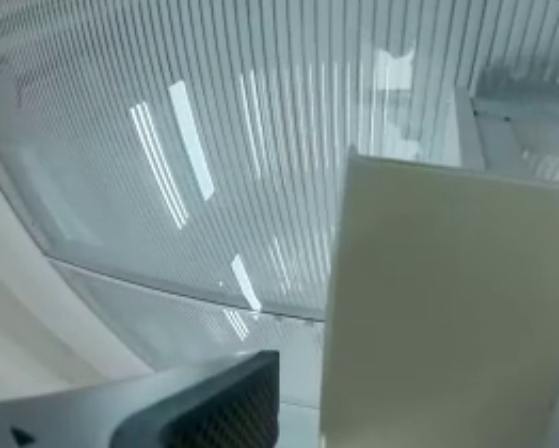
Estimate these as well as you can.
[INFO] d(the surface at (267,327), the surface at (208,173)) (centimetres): 62.7
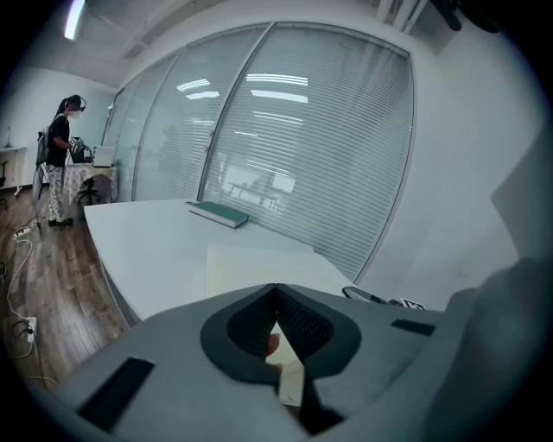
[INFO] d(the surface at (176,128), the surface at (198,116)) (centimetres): 22.9
